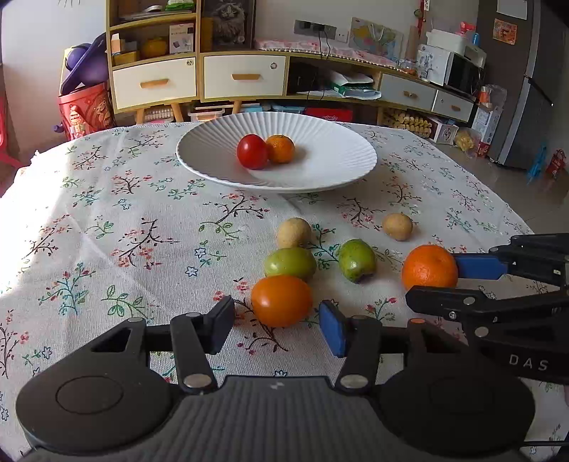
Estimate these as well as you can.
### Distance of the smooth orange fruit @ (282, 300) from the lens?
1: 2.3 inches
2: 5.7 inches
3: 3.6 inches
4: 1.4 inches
2

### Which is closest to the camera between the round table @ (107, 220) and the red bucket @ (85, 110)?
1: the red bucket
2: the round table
2

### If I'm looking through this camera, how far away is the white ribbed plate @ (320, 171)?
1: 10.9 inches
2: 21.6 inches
1

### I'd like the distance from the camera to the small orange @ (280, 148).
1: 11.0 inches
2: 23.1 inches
1

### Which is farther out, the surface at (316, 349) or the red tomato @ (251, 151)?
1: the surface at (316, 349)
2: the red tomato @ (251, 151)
2

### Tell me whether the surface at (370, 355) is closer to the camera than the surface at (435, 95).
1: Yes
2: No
1

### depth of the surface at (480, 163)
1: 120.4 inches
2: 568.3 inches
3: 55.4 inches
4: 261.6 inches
3

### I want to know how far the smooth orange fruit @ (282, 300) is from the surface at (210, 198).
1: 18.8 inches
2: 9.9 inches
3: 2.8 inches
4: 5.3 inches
4

